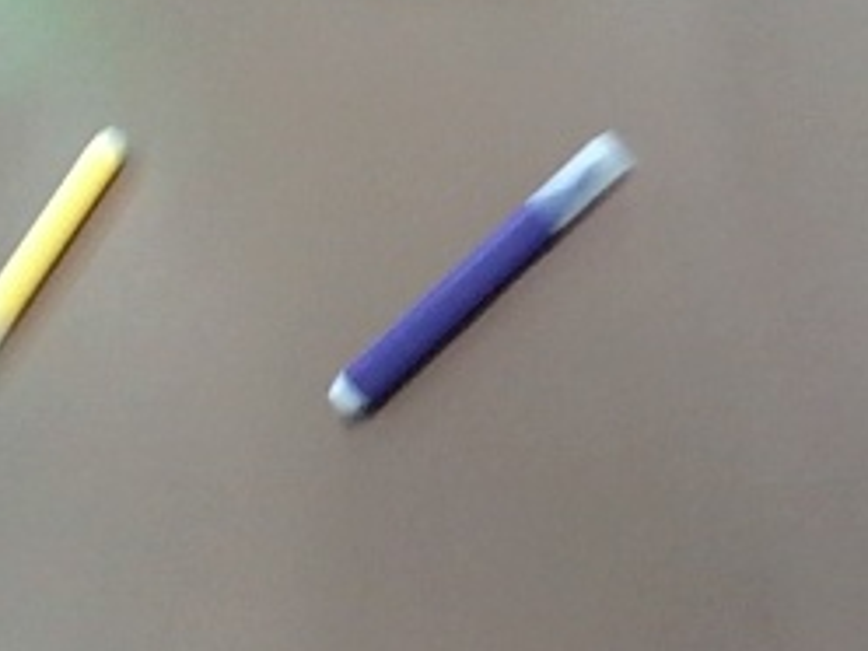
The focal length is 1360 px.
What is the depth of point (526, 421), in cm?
44.2
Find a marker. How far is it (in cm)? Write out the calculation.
Location: (512, 250)
Edge pixels: (337, 411), (620, 145)
Apparent size = sqrt((620 - 337)^2 + (411 - 145)^2) = 388 px
Actual size ≈ 13.6 cm
Depth = focal length * actual size / apparent size = 1360 * 13.6 / 388 = 47.7 cm
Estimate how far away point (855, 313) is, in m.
0.405
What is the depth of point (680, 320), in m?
0.434
